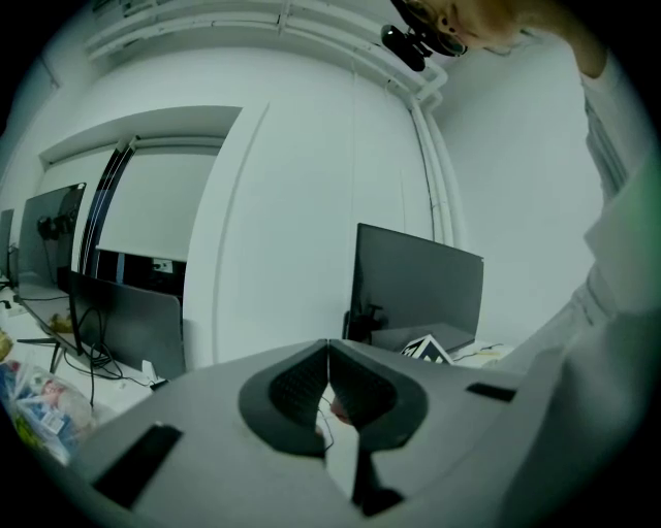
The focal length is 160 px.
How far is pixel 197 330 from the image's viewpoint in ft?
1.162

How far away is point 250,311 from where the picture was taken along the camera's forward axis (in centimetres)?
44.2

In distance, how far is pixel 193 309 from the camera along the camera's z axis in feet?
1.170

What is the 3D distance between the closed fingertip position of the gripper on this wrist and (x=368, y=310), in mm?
236

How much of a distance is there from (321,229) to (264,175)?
0.938 feet

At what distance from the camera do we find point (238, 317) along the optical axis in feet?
1.398

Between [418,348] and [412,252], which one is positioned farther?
[412,252]

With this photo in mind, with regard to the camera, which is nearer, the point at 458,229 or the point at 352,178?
the point at 352,178

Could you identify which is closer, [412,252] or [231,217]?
[412,252]

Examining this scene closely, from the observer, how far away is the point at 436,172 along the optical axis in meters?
0.750

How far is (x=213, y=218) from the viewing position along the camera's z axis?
1.313ft

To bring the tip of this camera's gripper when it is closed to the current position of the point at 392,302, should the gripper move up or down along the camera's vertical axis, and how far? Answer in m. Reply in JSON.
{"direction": "down", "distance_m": 0.037}

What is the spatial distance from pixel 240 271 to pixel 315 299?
10.21 inches

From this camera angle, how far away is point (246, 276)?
44.8 cm

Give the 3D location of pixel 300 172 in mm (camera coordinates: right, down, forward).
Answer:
(-111, -351, 542)

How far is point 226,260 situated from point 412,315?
55.3cm

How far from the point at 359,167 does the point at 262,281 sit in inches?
25.13

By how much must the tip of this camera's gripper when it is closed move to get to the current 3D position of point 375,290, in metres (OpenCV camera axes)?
(0.094, 0.004, 0.223)

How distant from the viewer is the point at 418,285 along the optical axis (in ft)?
1.219

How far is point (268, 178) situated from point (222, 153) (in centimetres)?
19.5

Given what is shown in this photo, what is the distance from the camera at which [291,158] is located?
0.535 metres

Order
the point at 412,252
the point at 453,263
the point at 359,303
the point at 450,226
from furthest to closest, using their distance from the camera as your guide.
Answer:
the point at 450,226 → the point at 453,263 → the point at 412,252 → the point at 359,303

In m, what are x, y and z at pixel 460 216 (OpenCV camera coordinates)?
(0.827, -0.305, 0.793)

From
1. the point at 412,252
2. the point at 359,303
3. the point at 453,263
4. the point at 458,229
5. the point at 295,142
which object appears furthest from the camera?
the point at 458,229

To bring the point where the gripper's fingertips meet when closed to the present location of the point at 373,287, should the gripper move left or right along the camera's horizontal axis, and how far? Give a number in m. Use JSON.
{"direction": "right", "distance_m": 0.089}

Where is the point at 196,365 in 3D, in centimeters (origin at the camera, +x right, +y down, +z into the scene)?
(-39.9, 30.8, 33.6)

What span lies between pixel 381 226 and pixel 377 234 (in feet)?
1.164
